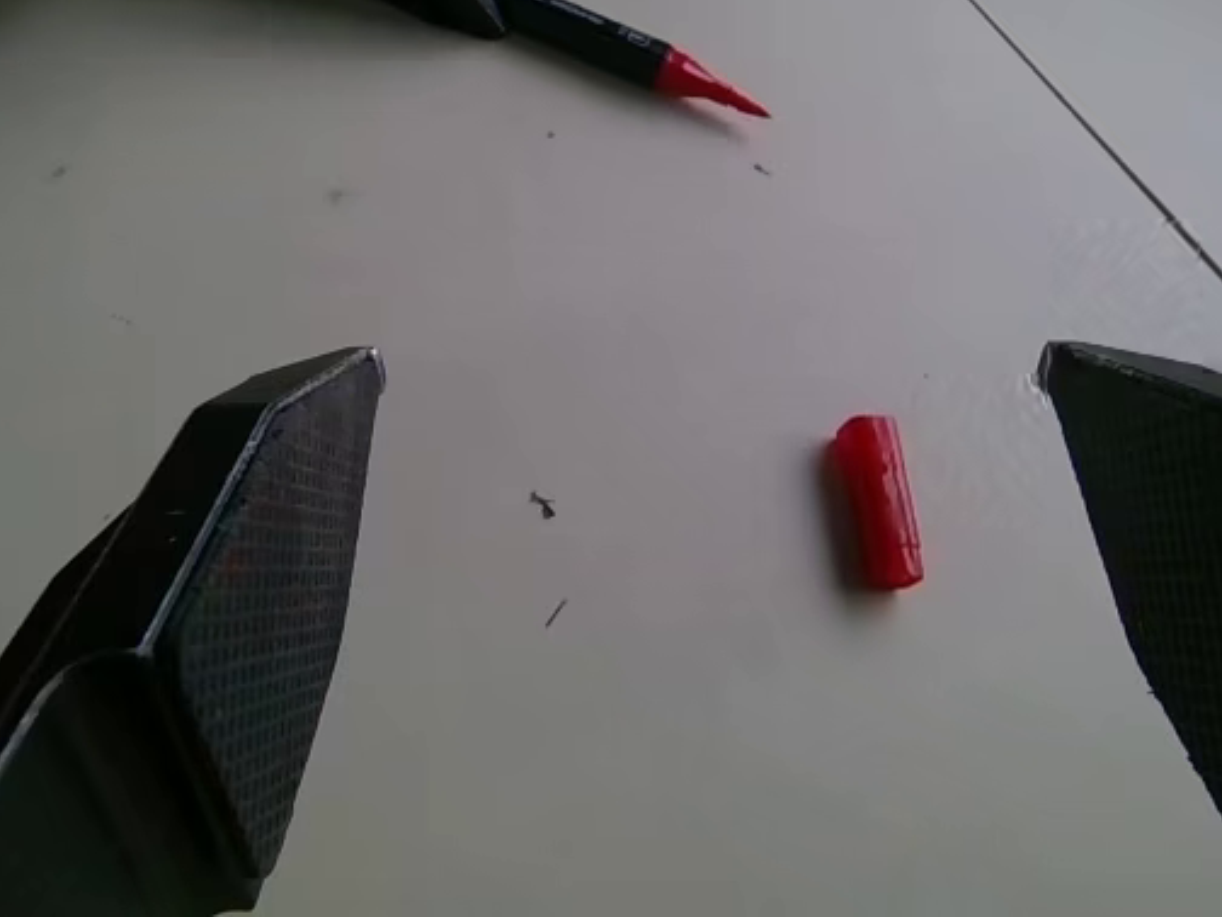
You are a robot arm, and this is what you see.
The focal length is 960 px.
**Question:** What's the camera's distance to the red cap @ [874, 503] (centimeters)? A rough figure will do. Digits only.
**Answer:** 18

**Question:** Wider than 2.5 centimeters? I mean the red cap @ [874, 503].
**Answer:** no

